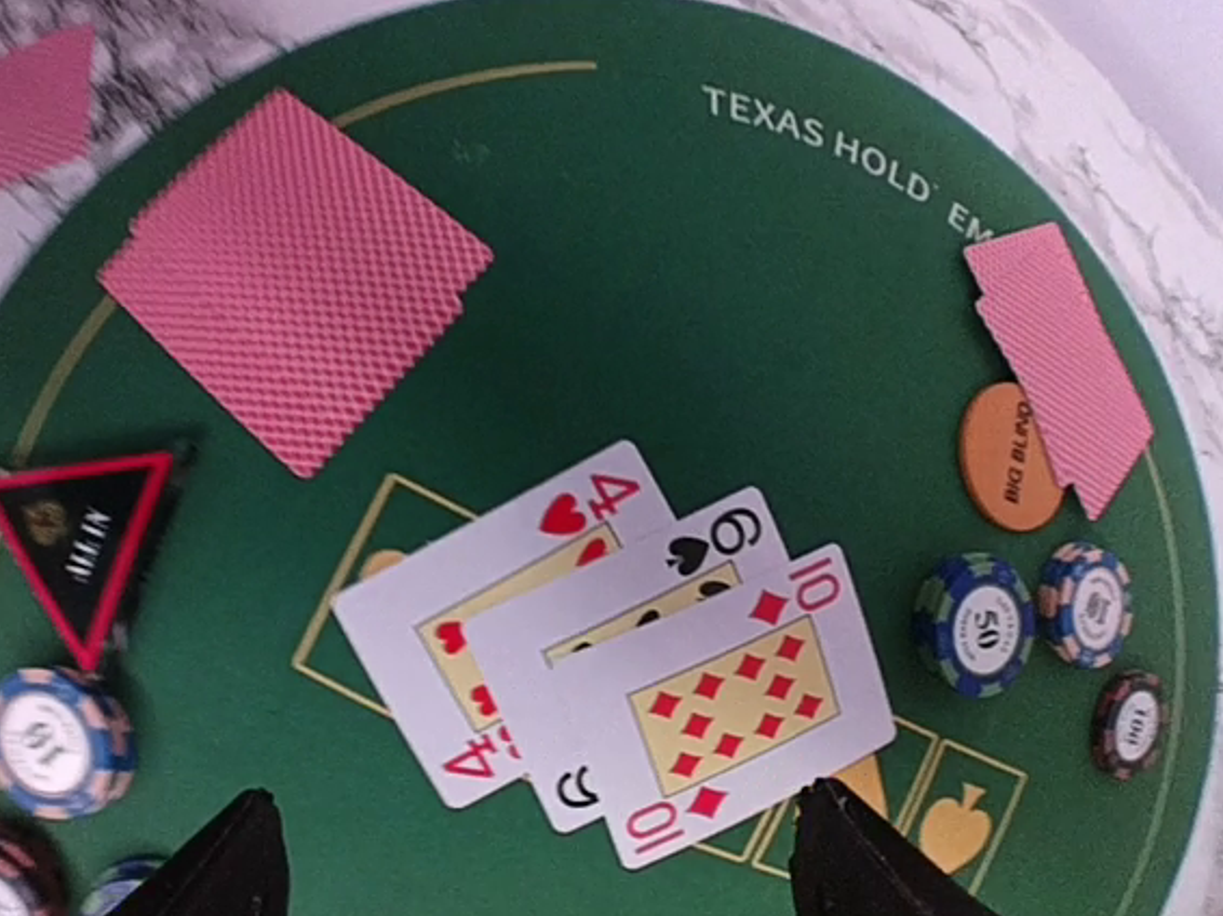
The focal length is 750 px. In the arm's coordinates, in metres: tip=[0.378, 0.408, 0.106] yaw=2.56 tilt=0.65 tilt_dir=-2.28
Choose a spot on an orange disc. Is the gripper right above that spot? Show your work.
Orange disc: at (1008, 472)
Where the gripper would land: (505, 726)
Gap right in the picture ≈ 0.161 m
Gap up in the picture ≈ 0.066 m
Picture right, in the arm's axes = (cos(yaw), sin(yaw)) = (cos(2.56), sin(2.56)) = (-0.836, 0.549)
Picture up, in the arm's axes = (-sin(yaw), cos(yaw)) = (-0.549, -0.836)
Move = gap right * picture right + gap up * picture up = 0.161 * (-0.836, 0.549) + 0.066 * (-0.549, -0.836) = (-0.171, 0.033) m
Target = tip + move = (0.378, 0.408) + (-0.171, 0.033) = (0.207, 0.441) m
Length of the move = sqrt((-0.171)^2 + 0.033^2) = 0.174 m
Lined up (within 0.02 m)? 0.174 >= 0.02, so no
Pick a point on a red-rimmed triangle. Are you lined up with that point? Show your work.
Red-rimmed triangle: at (74, 521)
Where the gripper would land: (505, 726)
Gap right in the picture ≈ -0.111 m
Gap up in the picture ≈ 0.049 m
Picture right, in the arm's axes = (cos(yaw), sin(yaw)) = (cos(2.56), sin(2.56)) = (-0.836, 0.549)
Picture up, in the arm's axes = (-sin(yaw), cos(yaw)) = (-0.549, -0.836)
Move = gap right * picture right + gap up * picture up = -0.111 * (-0.836, 0.549) + 0.049 * (-0.549, -0.836) = (0.066, -0.102) m
Target = tip + move = (0.378, 0.408) + (0.066, -0.102) = (0.444, 0.306) m
Length of the move = sqrt(0.066^2 + (-0.102)^2) = 0.121 m
Lined up (within 0.02 m)? 0.121 >= 0.02, so no
